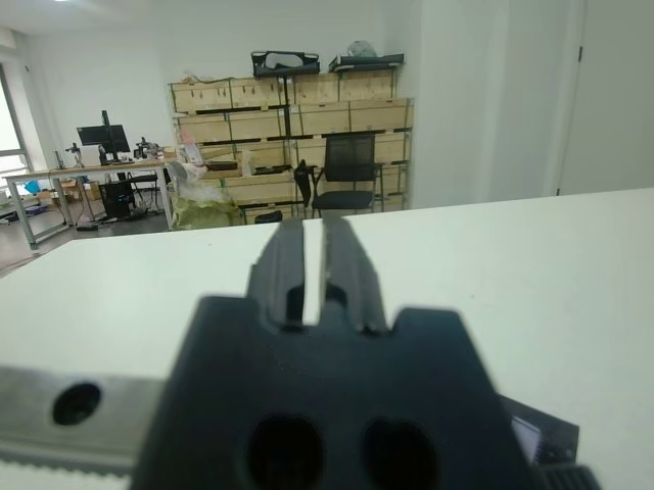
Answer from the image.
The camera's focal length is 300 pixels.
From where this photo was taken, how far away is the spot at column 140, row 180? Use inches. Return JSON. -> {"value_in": 149.2}
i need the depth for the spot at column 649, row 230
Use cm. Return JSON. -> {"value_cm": 45.0}
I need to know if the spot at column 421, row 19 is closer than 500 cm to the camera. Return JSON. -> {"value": true}
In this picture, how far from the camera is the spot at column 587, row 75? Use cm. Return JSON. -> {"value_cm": 215.7}
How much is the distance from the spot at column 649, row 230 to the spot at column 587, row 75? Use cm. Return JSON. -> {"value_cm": 260.2}
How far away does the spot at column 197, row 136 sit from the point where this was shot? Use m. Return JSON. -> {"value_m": 2.677}
